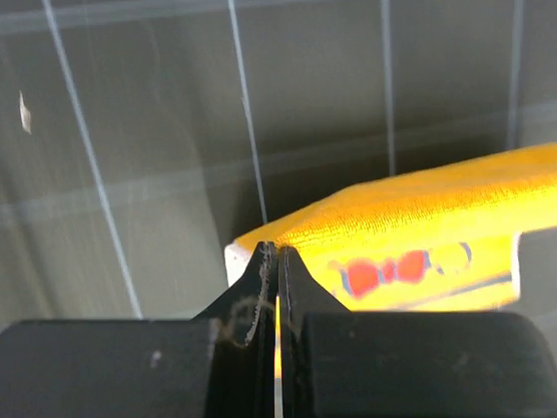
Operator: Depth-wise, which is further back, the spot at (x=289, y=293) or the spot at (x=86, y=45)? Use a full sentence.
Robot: Of the spot at (x=289, y=293) and the spot at (x=86, y=45), the one with the larger depth is the spot at (x=86, y=45).
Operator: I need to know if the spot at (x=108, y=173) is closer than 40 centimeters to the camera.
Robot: Yes.
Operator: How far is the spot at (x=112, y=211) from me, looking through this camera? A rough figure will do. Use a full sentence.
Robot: The picture puts the spot at (x=112, y=211) at a depth of 27 centimeters.
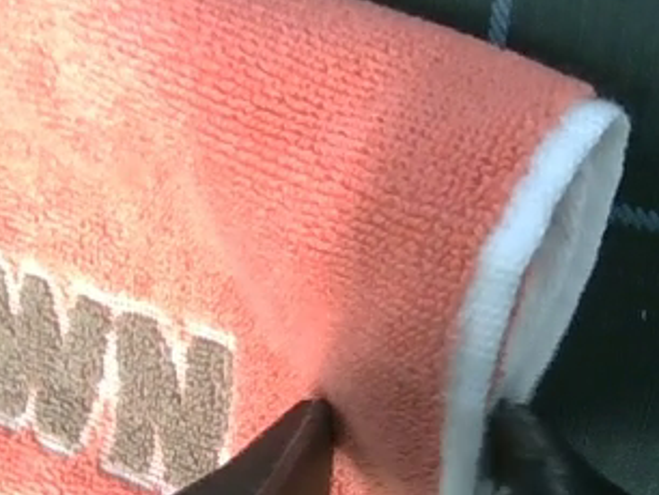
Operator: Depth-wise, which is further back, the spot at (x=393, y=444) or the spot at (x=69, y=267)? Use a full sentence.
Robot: Of the spot at (x=393, y=444) and the spot at (x=69, y=267), the one with the larger depth is the spot at (x=69, y=267).
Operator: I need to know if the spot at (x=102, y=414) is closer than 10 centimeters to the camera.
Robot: No.
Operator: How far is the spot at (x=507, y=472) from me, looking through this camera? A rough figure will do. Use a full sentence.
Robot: The picture puts the spot at (x=507, y=472) at a depth of 13 centimeters.
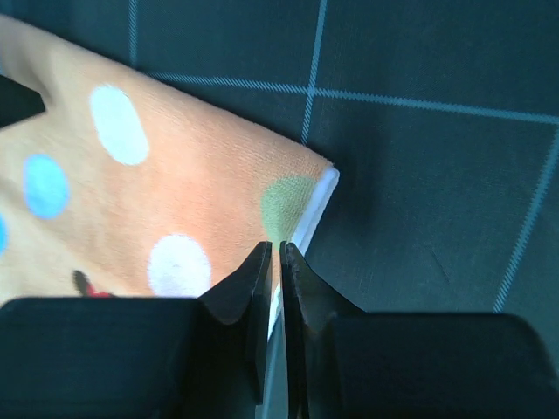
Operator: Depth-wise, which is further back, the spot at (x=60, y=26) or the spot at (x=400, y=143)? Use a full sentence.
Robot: Of the spot at (x=60, y=26) and the spot at (x=400, y=143), the one with the larger depth is the spot at (x=60, y=26).
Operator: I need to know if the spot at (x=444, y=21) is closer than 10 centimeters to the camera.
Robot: No.
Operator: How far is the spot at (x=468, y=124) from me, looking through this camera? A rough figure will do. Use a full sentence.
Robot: The picture puts the spot at (x=468, y=124) at a depth of 14 centimeters.
